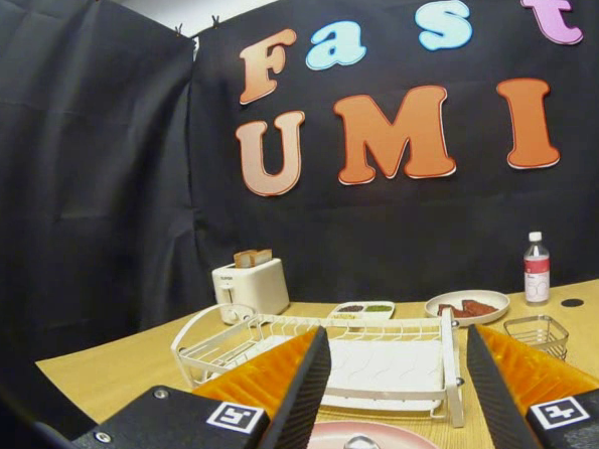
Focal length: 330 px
distance from camera to the small white dish at [363, 310]: 30.0 inches.
bottle pixel: [538, 269]
nearest pick (the point at [142, 38], the point at [393, 236]): The point at [393, 236].
Euclidean the point at [129, 91]–the point at [587, 249]: 65.0 inches.
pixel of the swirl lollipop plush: Not found.
white toaster pixel: [250, 285]
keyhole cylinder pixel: Not in view.
